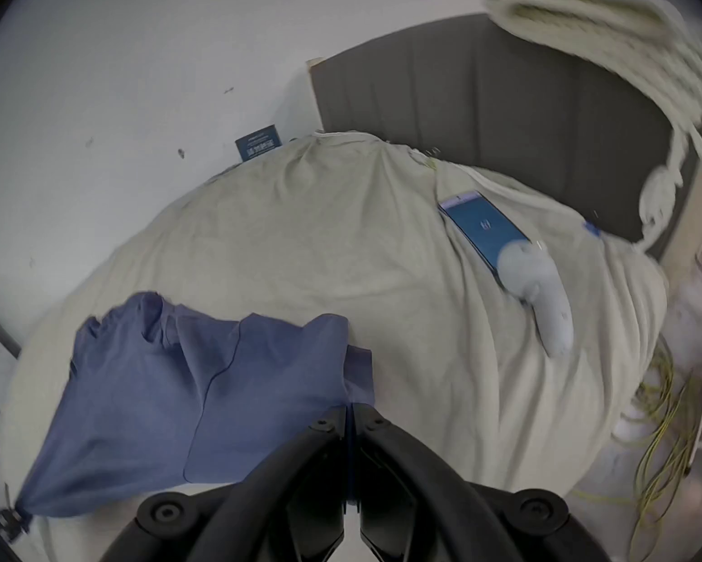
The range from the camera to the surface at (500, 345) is 194 millimetres.
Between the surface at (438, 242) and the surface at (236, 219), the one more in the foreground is the surface at (438, 242).
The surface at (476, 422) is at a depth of 158 millimetres.
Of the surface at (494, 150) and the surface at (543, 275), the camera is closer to the surface at (543, 275).
